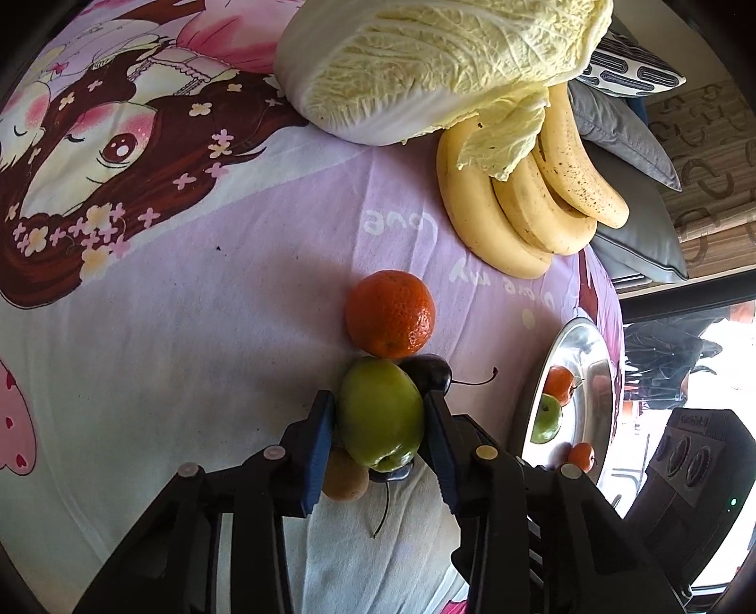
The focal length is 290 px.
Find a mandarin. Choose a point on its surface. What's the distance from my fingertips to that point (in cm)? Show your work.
Where the fingertips would meet: at (376, 400), depth ≈ 13.1 cm
Mandarin: at (390, 314), depth ≈ 11.2 cm
Ahead = object depth − fingertip depth = 11.2 − 13.1 = -1.9 cm
Right of the fingertips ≈ 0.6 cm
Down from the fingertips ≈ -3.9 cm
Total distance = √(ahead² + right² + down²) = √((-1.9)² + 0.6² + (-3.9)²) = 4.4 cm
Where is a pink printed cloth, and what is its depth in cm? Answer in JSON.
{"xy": [213, 331], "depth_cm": 10.3}
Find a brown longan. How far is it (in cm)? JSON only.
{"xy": [345, 477], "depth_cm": 10.8}
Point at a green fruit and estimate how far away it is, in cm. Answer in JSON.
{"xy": [381, 416], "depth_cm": 10.3}
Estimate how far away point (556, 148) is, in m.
0.12
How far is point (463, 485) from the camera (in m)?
0.07
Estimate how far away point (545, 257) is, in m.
0.21
